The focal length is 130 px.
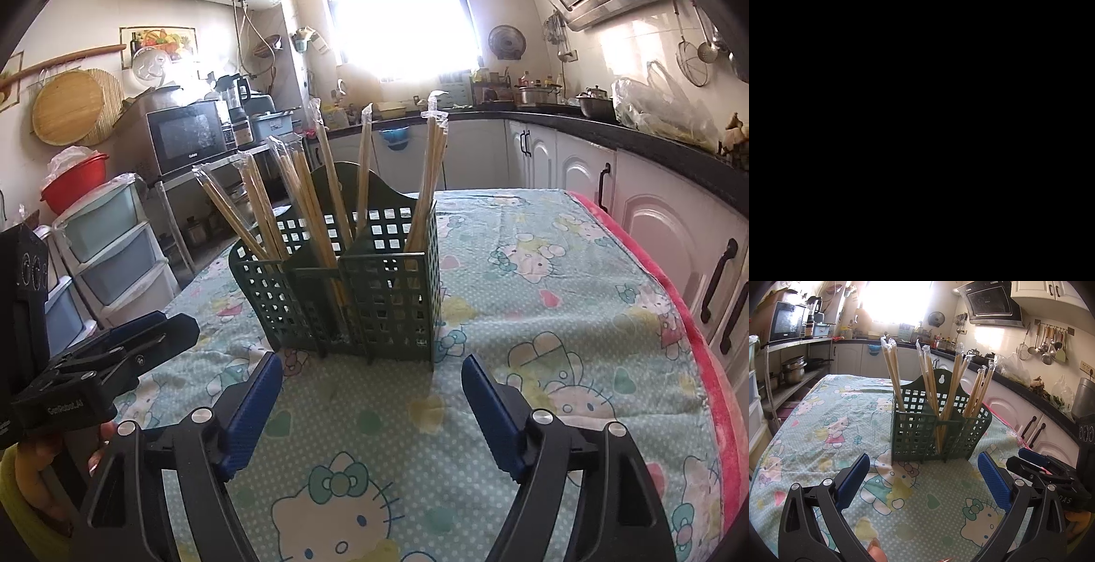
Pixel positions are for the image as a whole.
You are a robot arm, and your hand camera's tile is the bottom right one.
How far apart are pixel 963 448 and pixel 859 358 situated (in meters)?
1.671

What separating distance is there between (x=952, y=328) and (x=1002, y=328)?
1.128 metres

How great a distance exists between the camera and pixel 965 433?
0.232m

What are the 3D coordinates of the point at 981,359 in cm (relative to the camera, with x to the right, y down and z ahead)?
(45.8, -45.6, 88.0)

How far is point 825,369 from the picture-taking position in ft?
4.142

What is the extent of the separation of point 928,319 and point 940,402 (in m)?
2.242

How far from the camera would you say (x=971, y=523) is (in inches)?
5.84

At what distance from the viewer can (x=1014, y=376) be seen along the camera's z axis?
0.563 metres

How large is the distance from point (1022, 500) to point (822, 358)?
194.4 centimetres

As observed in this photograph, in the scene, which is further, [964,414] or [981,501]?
[964,414]

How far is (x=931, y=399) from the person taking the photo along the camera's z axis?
0.230m

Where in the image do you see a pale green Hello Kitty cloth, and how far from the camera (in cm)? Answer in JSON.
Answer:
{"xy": [824, 415], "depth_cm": 28.1}

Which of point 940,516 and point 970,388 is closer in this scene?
point 940,516

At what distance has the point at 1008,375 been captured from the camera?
564 mm

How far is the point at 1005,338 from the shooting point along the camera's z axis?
1002mm

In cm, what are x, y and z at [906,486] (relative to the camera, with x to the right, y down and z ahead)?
(-2.5, 10.8, 19.1)

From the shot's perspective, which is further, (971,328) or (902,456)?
(971,328)

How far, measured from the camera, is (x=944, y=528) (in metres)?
0.140

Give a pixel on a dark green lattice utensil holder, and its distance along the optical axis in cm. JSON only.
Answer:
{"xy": [913, 432], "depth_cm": 20.2}
